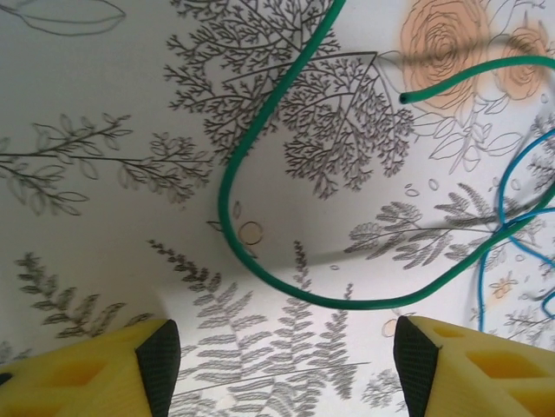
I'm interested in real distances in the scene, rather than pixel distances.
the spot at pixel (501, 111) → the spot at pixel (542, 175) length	43 mm
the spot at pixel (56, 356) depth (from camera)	70 mm
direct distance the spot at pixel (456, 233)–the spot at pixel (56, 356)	137 mm
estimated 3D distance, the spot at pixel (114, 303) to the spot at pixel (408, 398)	81 mm
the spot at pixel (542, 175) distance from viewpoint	149 mm
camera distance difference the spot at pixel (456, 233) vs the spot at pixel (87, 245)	51 mm
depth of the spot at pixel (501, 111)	131 mm
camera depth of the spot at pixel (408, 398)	86 mm
